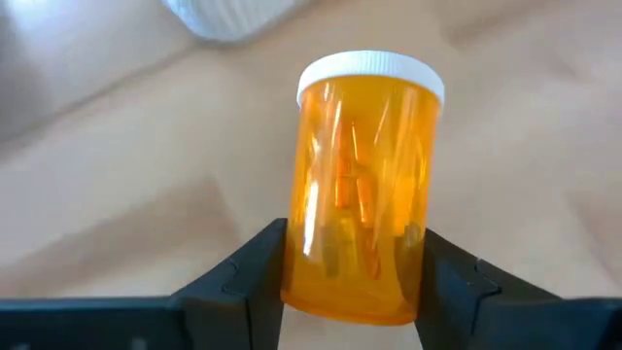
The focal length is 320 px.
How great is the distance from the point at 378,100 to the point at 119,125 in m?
0.125

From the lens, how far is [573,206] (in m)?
0.147

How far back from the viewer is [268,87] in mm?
148

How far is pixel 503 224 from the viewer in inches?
5.71

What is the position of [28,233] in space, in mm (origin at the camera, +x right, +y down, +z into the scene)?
(-127, 25, 138)

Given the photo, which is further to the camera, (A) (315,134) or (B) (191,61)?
(B) (191,61)

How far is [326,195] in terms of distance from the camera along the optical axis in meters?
0.080

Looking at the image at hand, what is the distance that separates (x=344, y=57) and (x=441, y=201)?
3.63 inches

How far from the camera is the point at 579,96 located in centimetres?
15.2

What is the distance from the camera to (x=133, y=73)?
0.147 metres

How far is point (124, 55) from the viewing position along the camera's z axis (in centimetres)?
14.8

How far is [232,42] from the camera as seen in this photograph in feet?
0.491

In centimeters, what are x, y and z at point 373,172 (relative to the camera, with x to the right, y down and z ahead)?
(1.5, -0.1, 7.8)

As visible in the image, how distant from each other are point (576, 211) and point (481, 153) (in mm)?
52

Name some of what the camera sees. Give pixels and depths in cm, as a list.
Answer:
- orange vial (360, 185): 7.8 cm

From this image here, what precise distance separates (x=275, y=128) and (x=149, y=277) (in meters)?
0.087
